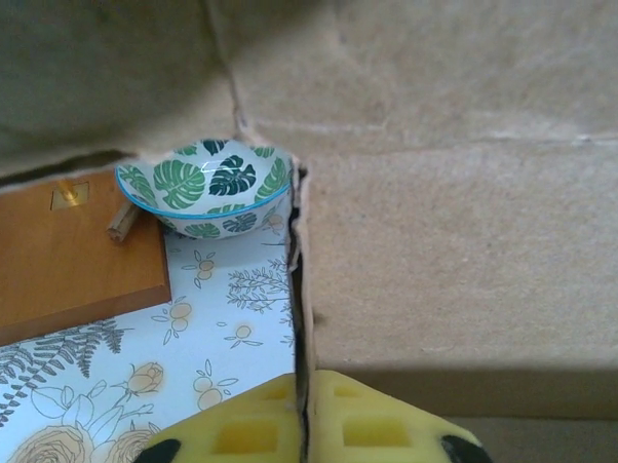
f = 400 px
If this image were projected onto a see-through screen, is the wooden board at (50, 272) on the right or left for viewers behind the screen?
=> right
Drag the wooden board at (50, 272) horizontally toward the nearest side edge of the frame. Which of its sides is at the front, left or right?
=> left
